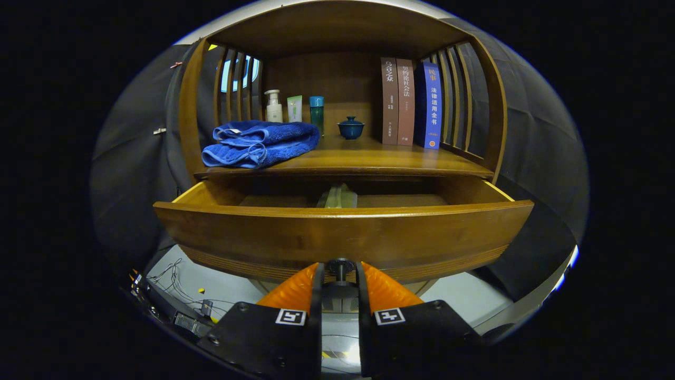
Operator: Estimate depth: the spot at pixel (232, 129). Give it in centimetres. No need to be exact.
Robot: 25
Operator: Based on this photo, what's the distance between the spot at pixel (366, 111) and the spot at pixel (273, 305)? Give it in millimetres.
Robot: 568
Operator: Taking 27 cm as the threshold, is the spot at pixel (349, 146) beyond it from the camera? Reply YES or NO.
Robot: YES
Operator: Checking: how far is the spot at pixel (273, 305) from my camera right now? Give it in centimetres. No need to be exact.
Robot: 8
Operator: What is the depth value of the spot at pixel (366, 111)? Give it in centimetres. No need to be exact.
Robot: 48
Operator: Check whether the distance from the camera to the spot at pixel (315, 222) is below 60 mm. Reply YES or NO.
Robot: NO
